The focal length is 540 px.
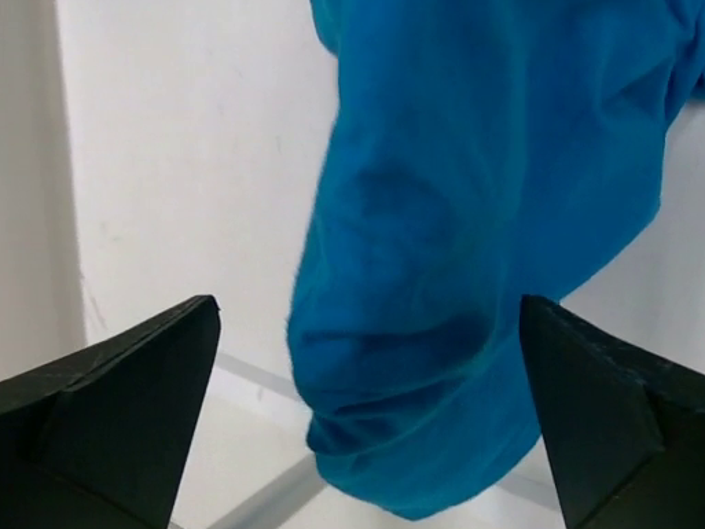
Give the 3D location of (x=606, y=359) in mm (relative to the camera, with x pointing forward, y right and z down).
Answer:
(93, 45, 17)

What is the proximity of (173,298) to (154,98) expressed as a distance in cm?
18.2

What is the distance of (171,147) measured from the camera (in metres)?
0.48

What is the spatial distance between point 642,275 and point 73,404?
0.914ft

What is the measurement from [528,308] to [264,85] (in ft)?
1.06

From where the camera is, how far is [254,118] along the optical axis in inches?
16.35

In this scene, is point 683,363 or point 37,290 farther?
point 37,290

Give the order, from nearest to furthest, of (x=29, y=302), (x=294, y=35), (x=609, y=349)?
(x=609, y=349) → (x=294, y=35) → (x=29, y=302)

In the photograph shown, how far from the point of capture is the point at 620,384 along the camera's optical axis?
0.08m

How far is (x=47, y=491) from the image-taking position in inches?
3.14

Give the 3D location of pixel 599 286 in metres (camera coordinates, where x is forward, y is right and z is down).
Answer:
(0.293, 0.139, 0.012)

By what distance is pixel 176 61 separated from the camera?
1.482 feet

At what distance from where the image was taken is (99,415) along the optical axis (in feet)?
0.31

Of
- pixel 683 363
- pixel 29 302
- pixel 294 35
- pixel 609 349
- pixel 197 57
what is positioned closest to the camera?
pixel 609 349

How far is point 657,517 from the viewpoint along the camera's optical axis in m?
0.07

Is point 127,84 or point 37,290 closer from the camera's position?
point 127,84

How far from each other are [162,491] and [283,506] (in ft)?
0.70

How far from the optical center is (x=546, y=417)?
123 mm

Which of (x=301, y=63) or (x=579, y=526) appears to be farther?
(x=301, y=63)

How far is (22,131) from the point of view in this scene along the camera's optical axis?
0.54m

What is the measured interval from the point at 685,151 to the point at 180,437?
262 mm

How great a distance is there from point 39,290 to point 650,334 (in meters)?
0.57

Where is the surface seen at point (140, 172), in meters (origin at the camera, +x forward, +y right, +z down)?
(0.508, -0.196, -0.086)
